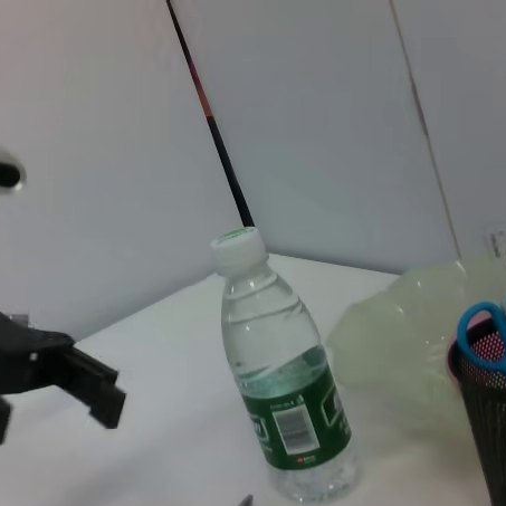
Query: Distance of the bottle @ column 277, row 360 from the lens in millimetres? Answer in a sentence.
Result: That's 399 mm.
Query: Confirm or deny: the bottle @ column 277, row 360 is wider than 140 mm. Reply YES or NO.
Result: NO
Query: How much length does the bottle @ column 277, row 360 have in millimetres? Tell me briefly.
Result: Best guess, 179 mm.
